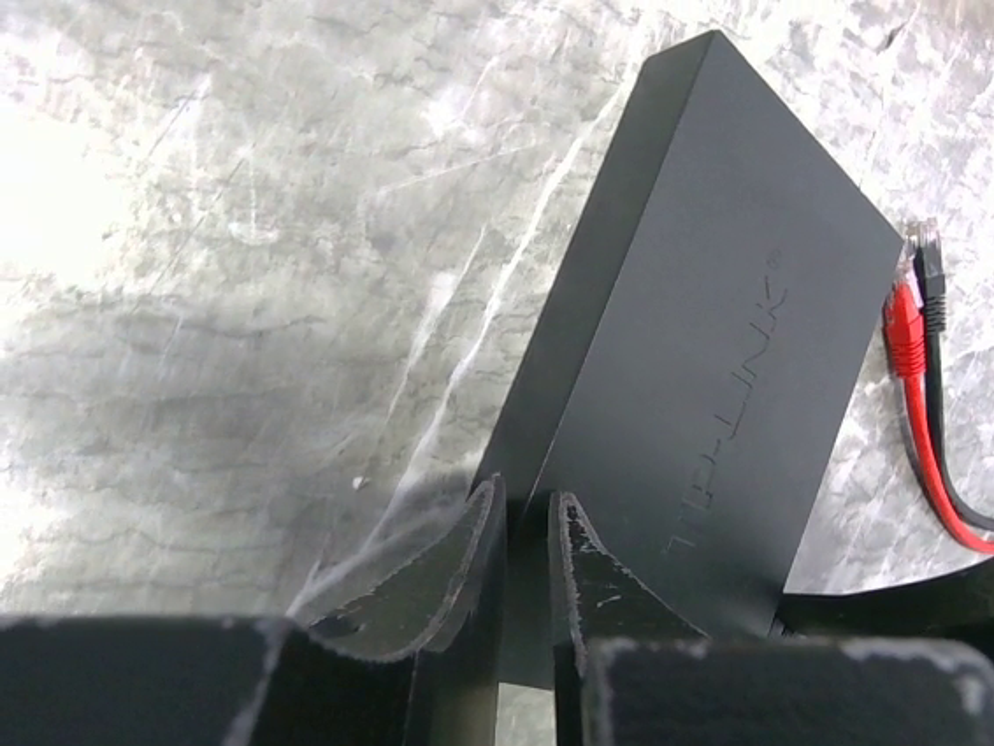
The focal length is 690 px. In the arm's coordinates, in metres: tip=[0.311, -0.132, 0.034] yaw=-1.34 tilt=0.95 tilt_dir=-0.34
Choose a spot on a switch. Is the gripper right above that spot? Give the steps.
Switch: pixel (720, 336)
Going straight down, the gripper lands at: (532, 507)
Error right in the image ≈ 0.053 m
Error up in the image ≈ 0.038 m
Image right, in the arm's axes = (cos(yaw), sin(yaw)) = (cos(-1.34), sin(-1.34)) = (0.229, -0.973)
Image up, in the arm's axes = (-sin(yaw), cos(yaw)) = (0.973, 0.229)
Move = error right × image right + error up × image up = 0.053 × (0.229, -0.973) + 0.038 × (0.973, 0.229) = (0.049, -0.043) m
New position = tip + move = (0.311, -0.132) + (0.049, -0.043) = (0.360, -0.175) m
Distance to move = √(0.049² + (-0.043)²) = 0.065 m
Lined up (within 0.02 m)? 0.065 ≥ 0.02, so no
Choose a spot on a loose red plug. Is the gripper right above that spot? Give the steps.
Loose red plug: pixel (901, 325)
Going straight down, the gripper lands at: (532, 507)
Error right in the image ≈ 0.170 m
Error up in the image ≈ 0.043 m
Image right, in the arm's axes = (cos(yaw), sin(yaw)) = (cos(-1.34), sin(-1.34)) = (0.229, -0.973)
Image up, in the arm's axes = (-sin(yaw), cos(yaw)) = (0.973, 0.229)
Move = error right × image right + error up × image up = 0.170 × (0.229, -0.973) + 0.043 × (0.973, 0.229) = (0.081, -0.156) m
New position = tip + move = (0.311, -0.132) + (0.081, -0.156) = (0.392, -0.288) m
Distance to move = √(0.081² + (-0.156)²) = 0.176 m
Lined up (within 0.02 m)? 0.176 ≥ 0.02, so no
